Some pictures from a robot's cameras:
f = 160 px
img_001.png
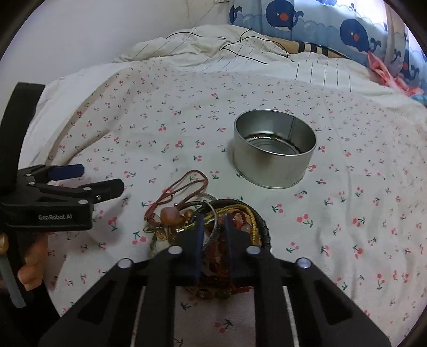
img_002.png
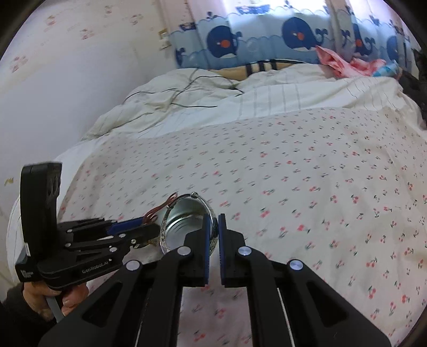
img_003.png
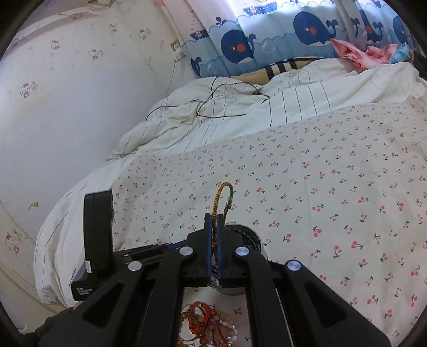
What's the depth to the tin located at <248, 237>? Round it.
9 in

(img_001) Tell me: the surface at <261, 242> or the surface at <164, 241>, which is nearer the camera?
The surface at <261, 242>

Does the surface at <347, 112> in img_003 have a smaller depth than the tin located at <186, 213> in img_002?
No

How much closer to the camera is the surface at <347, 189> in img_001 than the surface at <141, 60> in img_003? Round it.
29 in

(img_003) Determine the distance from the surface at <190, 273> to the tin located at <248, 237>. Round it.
7 in

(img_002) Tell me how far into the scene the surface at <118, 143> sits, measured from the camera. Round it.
22 in

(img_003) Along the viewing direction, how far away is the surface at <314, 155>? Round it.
12 in

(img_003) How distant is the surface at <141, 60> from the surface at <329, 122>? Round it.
49 in

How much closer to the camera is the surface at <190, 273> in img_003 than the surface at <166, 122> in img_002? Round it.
25 in

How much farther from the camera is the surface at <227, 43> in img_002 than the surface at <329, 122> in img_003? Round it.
16 in

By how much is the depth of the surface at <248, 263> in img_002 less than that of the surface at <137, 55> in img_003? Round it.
31 in

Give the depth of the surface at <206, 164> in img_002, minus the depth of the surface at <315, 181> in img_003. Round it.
5 in

